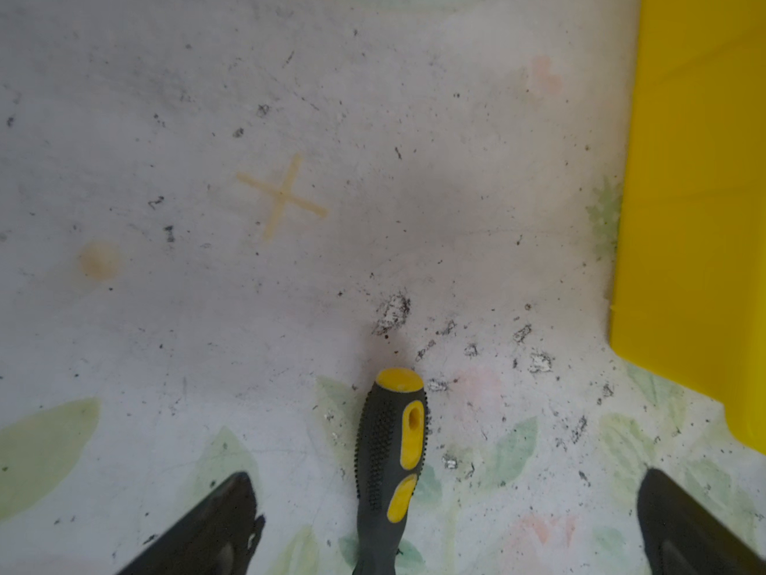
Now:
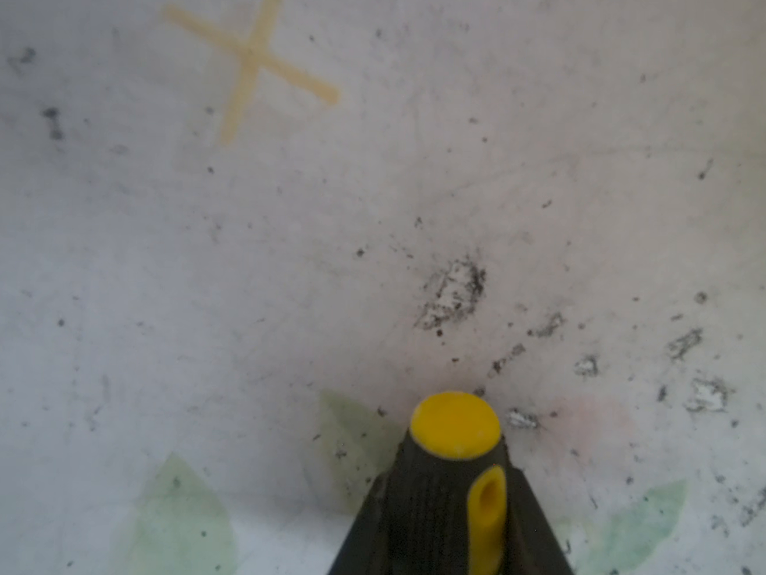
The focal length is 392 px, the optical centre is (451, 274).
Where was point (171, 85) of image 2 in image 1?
[237, 211]
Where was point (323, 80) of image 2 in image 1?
[319, 205]
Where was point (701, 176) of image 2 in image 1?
[517, 243]
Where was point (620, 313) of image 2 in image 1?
[486, 318]
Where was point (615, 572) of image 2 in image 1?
[503, 483]
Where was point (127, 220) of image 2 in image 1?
[206, 284]
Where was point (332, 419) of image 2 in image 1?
[324, 395]
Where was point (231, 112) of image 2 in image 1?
[269, 223]
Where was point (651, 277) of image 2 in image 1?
[500, 297]
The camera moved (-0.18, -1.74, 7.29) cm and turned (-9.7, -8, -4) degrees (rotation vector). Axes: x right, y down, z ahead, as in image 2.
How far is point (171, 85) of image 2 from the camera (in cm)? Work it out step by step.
Match in image 1: (237, 211)
Lens distortion: small, but non-square pixels can throw off triangulation
Depth by eye ≈ 7.7 cm
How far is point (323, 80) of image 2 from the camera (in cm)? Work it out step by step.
Match in image 1: (319, 205)
Lens distortion: small, but non-square pixels can throw off triangulation
Depth by eye ≈ 7.8 cm
